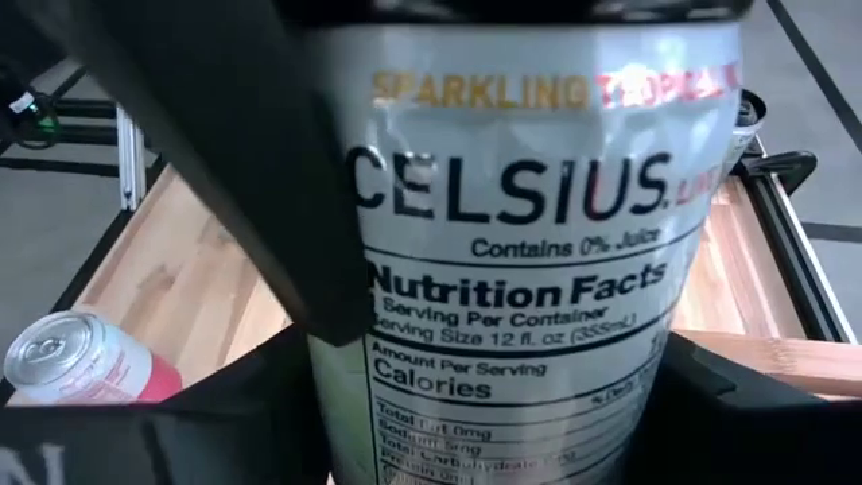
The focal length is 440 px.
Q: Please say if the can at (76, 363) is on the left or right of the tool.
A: left
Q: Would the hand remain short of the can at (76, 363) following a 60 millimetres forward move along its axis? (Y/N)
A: Y
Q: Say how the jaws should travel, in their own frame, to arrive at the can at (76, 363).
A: left: 245 millimetres / down: 123 millimetres / forward: 145 millimetres
